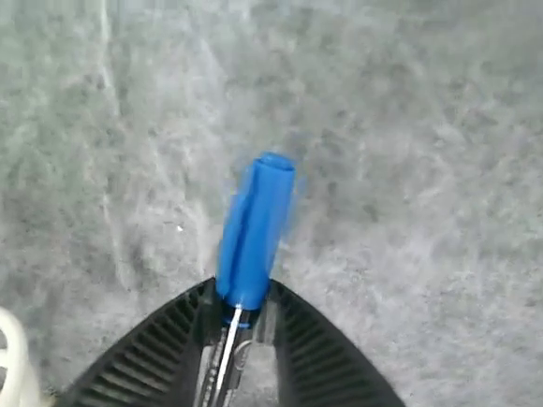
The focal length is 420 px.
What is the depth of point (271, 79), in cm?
11.9
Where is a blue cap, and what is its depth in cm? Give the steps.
Pixel: (257, 215)
Edges: (226, 222), (280, 237)
Size in the image = √((280 − 226)² + (237 − 222)²) = 56 px
Actual size ≈ 1.6 cm
Distance from the camera = focal length × actual size / size in the image = 420 × 1.6 / 56 = 12.0 cm
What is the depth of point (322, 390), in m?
0.089
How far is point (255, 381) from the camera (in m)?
0.169
